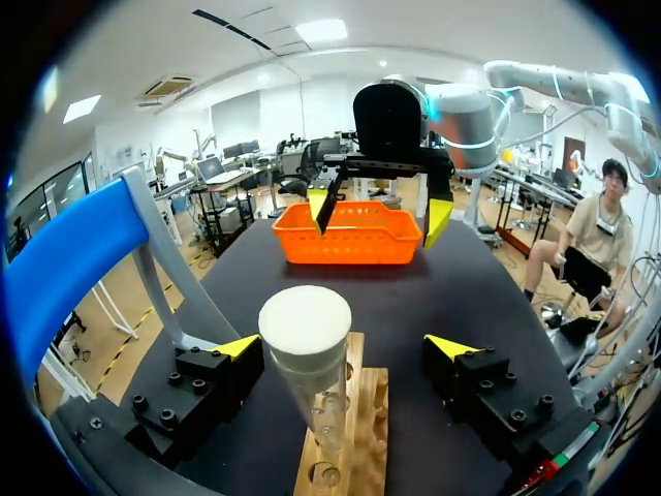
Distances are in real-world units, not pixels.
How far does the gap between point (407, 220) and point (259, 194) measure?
12.815 ft

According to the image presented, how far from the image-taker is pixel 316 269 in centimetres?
44.2

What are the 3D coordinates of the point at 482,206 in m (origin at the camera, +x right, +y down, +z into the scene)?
(2.345, -0.863, 3.009)

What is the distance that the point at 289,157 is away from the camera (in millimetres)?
3416

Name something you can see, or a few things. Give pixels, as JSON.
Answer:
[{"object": "tube", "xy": [308, 391]}]

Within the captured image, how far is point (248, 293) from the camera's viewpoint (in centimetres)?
38.2

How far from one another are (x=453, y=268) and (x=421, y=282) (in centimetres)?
9.6

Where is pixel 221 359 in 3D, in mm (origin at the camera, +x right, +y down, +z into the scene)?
(-44, 37, 67)

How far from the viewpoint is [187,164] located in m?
1.932

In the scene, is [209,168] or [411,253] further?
[209,168]

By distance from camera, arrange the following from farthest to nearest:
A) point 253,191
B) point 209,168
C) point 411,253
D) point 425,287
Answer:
point 253,191 > point 209,168 > point 411,253 > point 425,287

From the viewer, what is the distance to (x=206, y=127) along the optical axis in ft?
14.518

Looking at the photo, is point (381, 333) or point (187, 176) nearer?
point (381, 333)

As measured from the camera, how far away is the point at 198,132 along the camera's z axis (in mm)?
2069

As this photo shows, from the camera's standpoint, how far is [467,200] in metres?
3.211

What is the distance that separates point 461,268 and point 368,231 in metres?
0.220

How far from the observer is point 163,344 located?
26.6 cm

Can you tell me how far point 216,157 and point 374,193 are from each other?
1.907 metres
